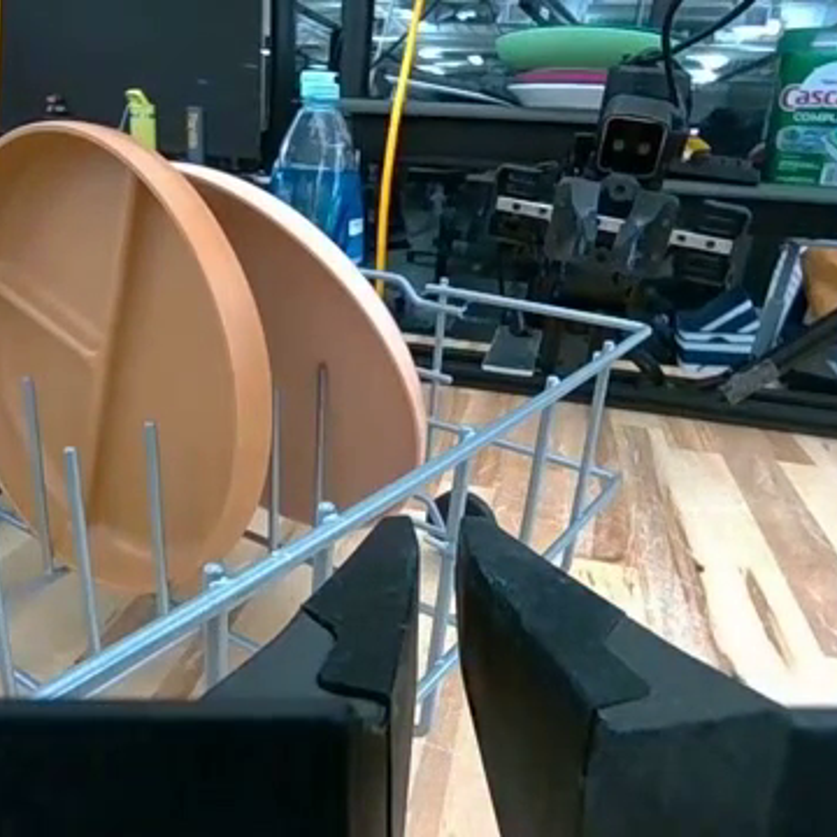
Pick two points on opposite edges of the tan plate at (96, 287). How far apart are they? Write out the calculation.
Real size ~ 17.5 cm
Opposite edges: (34, 126), (186, 583)
Size in pixels = sqrt((186 - 34)**2 + (583 - 126)**2) = 482 px
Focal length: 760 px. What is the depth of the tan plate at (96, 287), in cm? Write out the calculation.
Distance from the camera = focal length * real size / size in pixels = 760 * 17.5 / 482 = 27.6 cm
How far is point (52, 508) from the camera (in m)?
0.34
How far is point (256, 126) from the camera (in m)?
2.94
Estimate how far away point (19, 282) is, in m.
0.31
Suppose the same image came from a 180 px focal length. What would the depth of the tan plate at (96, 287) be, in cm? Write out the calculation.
Distance from the camera = focal length * real size / size in pixels = 180 * 17.5 / 482 = 6.5 cm
